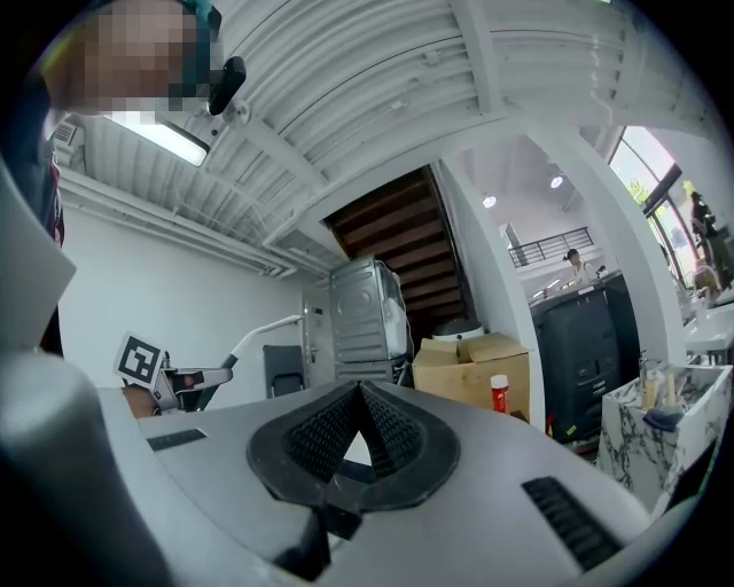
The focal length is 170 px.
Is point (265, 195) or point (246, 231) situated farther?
point (246, 231)

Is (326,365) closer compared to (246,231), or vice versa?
(246,231)

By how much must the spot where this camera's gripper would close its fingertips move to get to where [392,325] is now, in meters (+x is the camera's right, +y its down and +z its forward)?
(0.207, 0.184, 1.174)

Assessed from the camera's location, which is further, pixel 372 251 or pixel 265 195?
pixel 372 251

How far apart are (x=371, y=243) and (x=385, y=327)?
4.203 ft

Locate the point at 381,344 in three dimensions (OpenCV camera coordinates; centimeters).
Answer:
(10.8, 36.4, 120.5)

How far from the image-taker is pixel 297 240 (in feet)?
7.936

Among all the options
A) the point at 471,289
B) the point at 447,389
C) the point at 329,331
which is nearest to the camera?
the point at 447,389

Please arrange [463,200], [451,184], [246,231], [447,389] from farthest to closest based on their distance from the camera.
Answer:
[246,231], [451,184], [463,200], [447,389]

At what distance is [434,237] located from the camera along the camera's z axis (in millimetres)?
1961

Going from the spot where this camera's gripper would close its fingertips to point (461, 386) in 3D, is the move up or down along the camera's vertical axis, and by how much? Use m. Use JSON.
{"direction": "down", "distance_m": 0.364}

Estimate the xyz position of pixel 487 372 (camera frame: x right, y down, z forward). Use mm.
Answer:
(518, 334, 611)

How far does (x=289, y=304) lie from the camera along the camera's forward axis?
107.80 inches

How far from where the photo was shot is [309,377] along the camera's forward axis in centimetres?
260.5

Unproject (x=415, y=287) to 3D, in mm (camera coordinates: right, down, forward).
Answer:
(735, -95, 2509)

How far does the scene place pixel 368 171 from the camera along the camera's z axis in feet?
4.398

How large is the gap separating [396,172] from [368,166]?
0.852 feet

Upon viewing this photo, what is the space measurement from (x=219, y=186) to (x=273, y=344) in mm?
2095

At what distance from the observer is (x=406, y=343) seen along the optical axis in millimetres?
1352

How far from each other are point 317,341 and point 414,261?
2.158m

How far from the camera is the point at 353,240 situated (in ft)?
6.842

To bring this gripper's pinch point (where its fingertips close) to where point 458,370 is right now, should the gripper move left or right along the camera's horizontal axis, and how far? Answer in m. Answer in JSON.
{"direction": "right", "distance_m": 0.416}

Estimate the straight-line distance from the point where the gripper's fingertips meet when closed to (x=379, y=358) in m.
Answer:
1.161

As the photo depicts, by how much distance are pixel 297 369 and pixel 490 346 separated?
94.80 inches

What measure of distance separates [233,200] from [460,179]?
2.257m

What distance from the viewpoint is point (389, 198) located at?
1.689 meters

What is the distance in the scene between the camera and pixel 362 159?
137.1 cm
